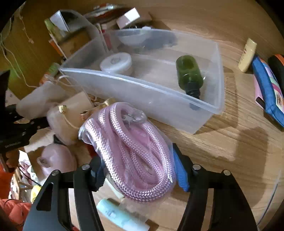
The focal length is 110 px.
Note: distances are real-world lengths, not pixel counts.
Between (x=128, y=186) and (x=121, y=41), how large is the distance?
0.294 metres

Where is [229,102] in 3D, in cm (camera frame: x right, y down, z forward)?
(15.9, -2.7, 14.7)

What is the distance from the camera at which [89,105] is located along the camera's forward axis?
0.141 metres

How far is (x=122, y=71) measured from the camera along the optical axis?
18.5cm

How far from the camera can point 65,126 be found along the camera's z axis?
11.8 cm

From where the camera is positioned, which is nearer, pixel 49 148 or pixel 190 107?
pixel 190 107

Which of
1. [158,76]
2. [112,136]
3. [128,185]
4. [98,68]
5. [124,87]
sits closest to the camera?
[128,185]

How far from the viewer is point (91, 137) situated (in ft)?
0.310

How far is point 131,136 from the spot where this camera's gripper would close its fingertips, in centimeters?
3.7

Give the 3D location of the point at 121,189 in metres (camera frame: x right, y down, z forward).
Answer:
(-0.014, 0.053, 0.069)

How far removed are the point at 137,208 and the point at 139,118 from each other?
0.368 ft

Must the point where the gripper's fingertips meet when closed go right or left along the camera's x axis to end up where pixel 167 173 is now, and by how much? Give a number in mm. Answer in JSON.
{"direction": "right", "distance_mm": 22}

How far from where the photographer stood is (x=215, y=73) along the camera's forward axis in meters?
0.105

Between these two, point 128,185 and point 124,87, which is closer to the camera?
point 128,185

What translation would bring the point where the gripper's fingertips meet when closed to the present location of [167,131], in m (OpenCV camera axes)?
(0.035, -0.018, 0.016)

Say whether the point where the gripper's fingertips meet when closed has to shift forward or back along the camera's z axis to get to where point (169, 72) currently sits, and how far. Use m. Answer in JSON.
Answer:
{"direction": "forward", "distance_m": 0.069}

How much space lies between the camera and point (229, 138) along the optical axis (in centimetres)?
12.1

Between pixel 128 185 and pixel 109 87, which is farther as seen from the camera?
pixel 109 87

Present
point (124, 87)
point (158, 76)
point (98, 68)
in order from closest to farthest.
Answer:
point (124, 87), point (158, 76), point (98, 68)

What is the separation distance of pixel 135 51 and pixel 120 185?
0.281 m

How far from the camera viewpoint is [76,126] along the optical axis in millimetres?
124

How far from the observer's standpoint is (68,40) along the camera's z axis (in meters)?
0.176

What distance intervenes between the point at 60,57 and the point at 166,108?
0.474 m

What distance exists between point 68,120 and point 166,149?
122 millimetres

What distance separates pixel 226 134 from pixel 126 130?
14.4 centimetres

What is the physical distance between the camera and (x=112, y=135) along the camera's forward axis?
94mm

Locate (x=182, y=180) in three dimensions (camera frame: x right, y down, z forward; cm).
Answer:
(3.1, 4.7, 6.8)
